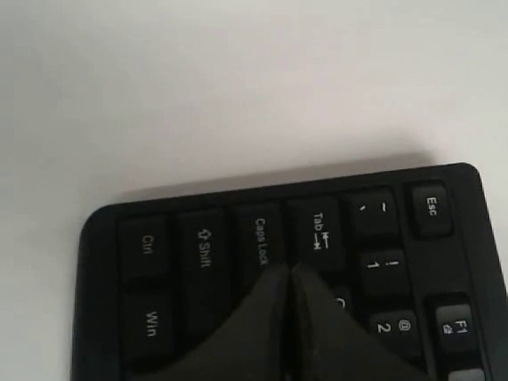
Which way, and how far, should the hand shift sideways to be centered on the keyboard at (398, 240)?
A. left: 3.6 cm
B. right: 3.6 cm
B. right: 3.6 cm

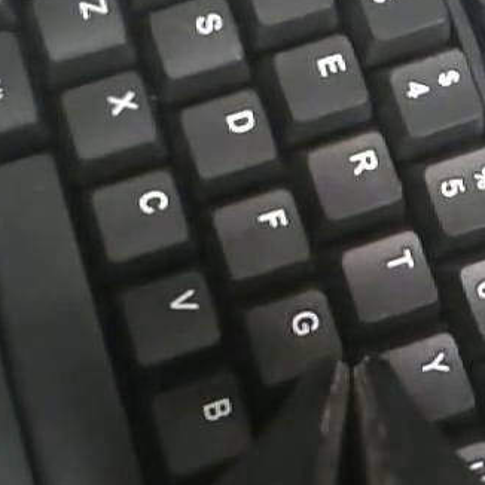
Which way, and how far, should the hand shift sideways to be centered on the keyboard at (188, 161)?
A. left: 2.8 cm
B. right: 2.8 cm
A. left: 2.8 cm

